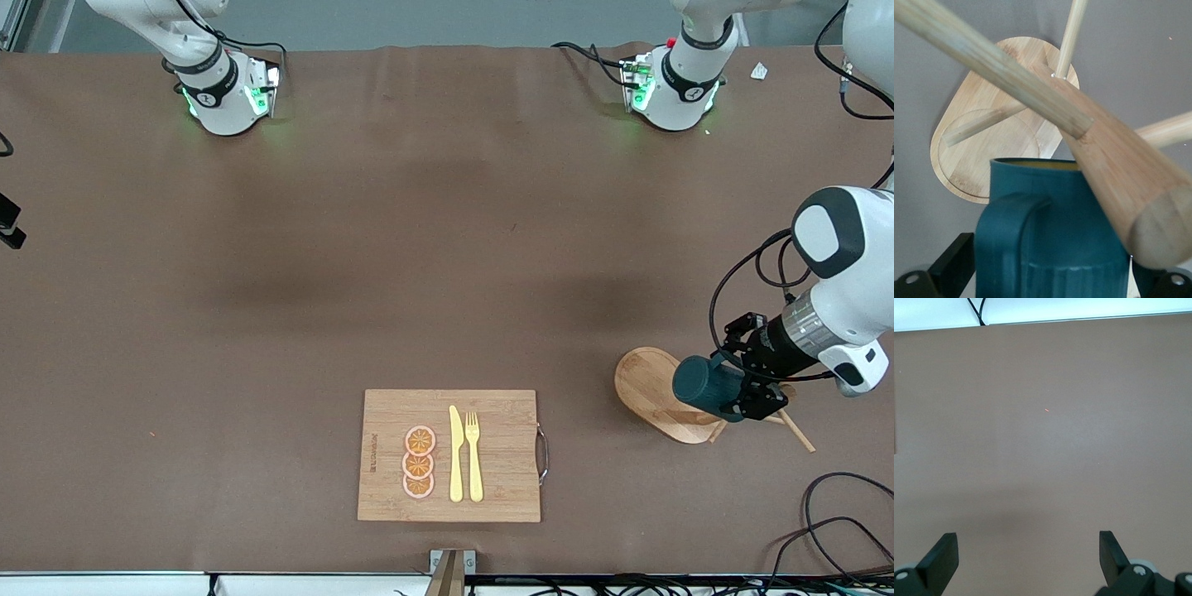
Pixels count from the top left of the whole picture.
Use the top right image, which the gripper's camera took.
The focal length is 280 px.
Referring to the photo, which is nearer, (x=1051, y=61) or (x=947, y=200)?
(x=1051, y=61)

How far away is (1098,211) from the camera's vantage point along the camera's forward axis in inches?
4.45

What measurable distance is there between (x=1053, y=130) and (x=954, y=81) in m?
0.126

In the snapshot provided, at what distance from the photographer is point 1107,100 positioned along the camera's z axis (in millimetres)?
351

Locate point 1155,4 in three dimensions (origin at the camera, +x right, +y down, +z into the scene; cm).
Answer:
(13.2, -17.1, 31.2)

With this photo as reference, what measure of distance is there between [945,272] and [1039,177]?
58mm

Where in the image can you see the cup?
(1046,243)

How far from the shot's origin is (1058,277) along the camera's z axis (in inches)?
4.39

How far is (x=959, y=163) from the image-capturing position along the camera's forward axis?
1.143 ft

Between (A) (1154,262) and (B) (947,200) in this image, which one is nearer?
(A) (1154,262)

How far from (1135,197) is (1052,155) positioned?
308 millimetres

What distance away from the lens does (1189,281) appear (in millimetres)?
100

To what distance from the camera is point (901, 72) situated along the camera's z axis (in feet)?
1.016

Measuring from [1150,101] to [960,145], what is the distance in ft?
0.816

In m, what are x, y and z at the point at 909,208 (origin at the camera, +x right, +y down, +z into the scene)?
(-0.170, 0.077, 0.373)

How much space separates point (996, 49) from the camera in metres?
0.079

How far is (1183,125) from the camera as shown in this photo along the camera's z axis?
0.092 meters

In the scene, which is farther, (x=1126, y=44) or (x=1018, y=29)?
(x=1126, y=44)
